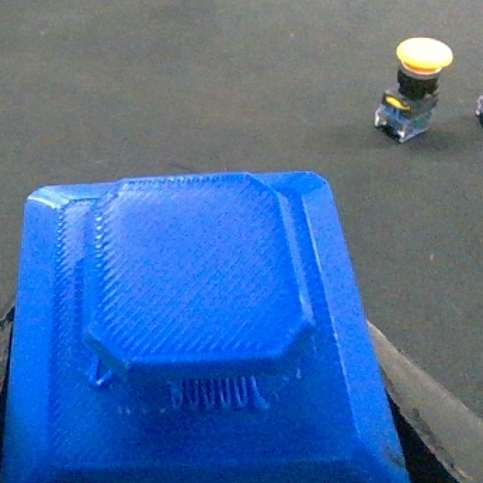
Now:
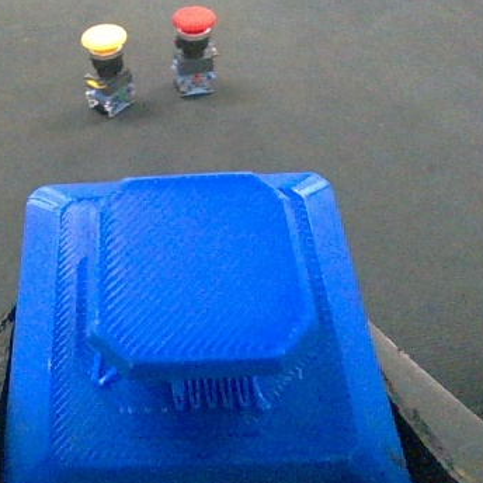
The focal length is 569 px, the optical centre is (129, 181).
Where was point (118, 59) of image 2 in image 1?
[434, 81]
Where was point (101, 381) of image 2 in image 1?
moved
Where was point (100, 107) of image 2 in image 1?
[388, 128]
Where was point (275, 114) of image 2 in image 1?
out of view
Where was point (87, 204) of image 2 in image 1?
moved
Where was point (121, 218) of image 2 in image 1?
moved
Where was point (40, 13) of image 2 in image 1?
[303, 7]
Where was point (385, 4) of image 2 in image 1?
out of view
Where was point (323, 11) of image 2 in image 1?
out of view
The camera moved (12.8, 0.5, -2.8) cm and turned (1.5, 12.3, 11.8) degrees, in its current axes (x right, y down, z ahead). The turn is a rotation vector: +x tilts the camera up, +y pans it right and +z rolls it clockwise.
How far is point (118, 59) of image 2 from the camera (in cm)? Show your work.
Same point in image 1: (434, 81)
Lens distortion: small
Corrected for the turn = (434, 81) rotated by (-1.5, -12.3, -11.8) degrees = (268, 60)
Shift in x = 268 - 118 = 150 px
Pixels from centre = 268 - 129 = 139 px
Depth = (focal length × move right - pixels from centre × move ahead) / shift = (569 × 12.8 - 139 × (-2.8)) / 150 = (7283.2 - (-389.2)) / 150 = 7672.4 / 150 = 51.1 cm
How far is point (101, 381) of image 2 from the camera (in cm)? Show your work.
Same point in image 1: it moved, so can't triangulate
Estimated depth ≈ 6.8 cm
